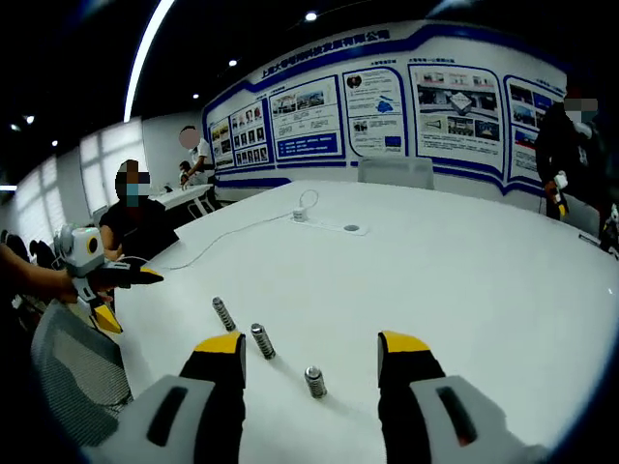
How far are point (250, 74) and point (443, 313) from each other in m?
3.849

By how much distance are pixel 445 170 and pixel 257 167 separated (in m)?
2.851

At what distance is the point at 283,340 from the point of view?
0.804ft

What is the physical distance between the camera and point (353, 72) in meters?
1.681

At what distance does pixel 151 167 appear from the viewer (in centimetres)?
315.8

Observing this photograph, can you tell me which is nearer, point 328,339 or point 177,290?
point 328,339

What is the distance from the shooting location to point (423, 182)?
0.966m

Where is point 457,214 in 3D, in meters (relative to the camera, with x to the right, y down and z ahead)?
(0.498, -0.085, 0.570)

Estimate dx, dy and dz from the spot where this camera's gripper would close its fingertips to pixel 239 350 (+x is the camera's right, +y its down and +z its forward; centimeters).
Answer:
(-4.1, -0.6, -4.0)

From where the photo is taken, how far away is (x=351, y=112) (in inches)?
77.06

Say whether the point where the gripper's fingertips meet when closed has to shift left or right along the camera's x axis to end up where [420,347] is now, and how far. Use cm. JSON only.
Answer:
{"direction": "right", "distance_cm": 4.8}

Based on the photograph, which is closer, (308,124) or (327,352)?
(327,352)

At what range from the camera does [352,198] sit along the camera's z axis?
0.809 metres

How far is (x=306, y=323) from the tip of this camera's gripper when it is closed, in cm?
15.6

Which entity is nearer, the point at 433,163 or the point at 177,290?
the point at 177,290

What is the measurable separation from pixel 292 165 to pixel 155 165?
3.211m

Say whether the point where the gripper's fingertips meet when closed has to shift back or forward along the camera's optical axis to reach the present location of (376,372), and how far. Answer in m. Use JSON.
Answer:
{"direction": "forward", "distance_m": 0.060}

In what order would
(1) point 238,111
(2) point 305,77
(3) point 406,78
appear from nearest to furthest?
(3) point 406,78 → (2) point 305,77 → (1) point 238,111

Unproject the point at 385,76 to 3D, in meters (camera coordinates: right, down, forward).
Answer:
(0.753, -1.694, 1.523)

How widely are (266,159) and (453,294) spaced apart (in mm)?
3270

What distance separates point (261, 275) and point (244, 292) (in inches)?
2.24

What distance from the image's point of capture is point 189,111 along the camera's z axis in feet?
11.372

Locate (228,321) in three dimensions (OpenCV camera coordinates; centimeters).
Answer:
(-12.3, 12.0, 26.0)

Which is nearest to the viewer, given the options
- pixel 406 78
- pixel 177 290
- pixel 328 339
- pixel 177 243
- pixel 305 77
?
pixel 328 339

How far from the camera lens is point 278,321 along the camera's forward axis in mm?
278

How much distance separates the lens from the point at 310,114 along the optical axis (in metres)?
2.254

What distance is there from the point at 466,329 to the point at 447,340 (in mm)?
39
